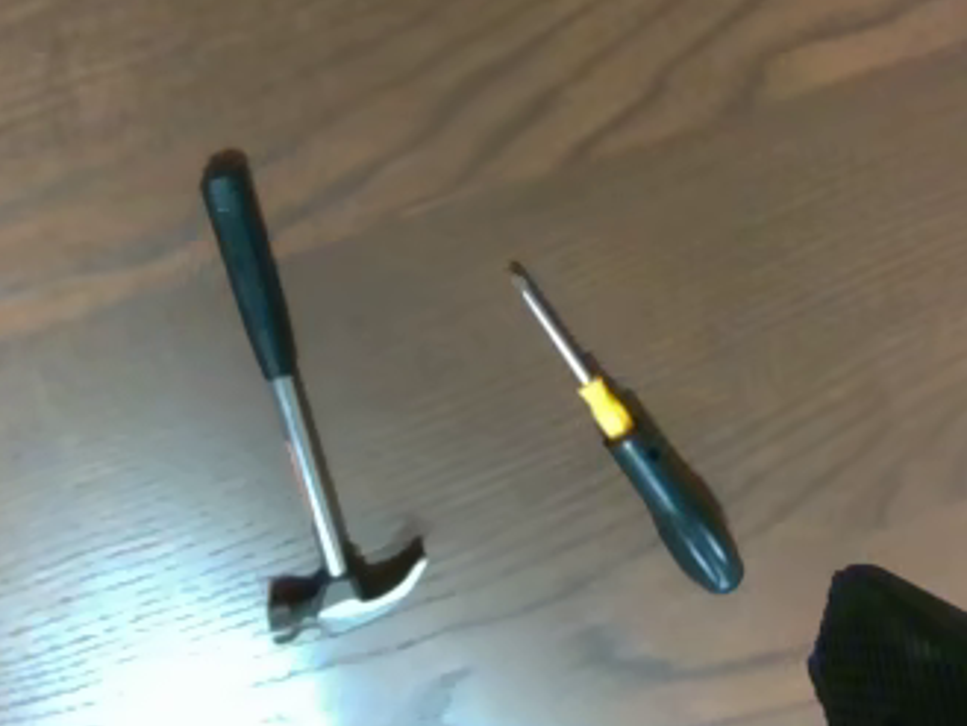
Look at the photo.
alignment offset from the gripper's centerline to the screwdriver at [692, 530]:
13.0 cm to the right, 16.5 cm down
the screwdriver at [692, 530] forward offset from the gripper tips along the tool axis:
22.7 cm
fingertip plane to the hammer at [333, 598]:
21.9 cm
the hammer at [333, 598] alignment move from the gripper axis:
0.9 cm to the left, 19.1 cm down
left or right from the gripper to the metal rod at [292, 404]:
Left
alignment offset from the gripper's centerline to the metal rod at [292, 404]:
2.5 cm to the left, 12.1 cm down
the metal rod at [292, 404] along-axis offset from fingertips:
24.8 cm
